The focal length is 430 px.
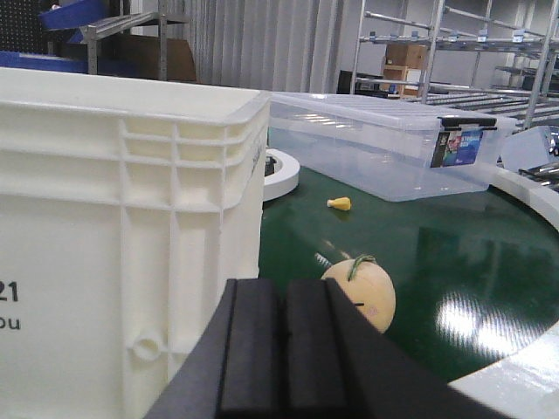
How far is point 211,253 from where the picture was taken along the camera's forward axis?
259 millimetres

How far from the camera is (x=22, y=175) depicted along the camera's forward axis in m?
0.24

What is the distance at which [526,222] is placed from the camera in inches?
33.50

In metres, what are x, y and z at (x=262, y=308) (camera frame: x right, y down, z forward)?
(-0.004, 0.025, 0.100)

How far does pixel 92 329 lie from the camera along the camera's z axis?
0.893 feet

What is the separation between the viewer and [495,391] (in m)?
0.33

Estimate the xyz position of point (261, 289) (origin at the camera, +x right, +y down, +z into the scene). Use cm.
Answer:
(-0.5, 2.2, 10.8)

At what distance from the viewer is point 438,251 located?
2.167 ft

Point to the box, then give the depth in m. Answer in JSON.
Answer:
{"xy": [131, 218], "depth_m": 0.250}

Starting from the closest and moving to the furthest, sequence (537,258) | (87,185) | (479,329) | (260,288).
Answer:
(260,288) → (87,185) → (479,329) → (537,258)

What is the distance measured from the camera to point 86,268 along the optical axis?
25.9 centimetres

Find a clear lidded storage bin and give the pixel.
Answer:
(384, 145)

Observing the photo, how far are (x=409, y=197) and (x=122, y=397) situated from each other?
743 mm

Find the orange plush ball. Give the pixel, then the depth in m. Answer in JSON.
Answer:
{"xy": [363, 292], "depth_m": 0.396}

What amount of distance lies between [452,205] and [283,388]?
2.968ft

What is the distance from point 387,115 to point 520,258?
35.9 cm

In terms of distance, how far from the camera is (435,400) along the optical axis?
6.8 centimetres

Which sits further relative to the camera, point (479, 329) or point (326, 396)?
point (479, 329)

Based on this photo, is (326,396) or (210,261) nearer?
(326,396)

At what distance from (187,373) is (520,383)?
0.35 metres
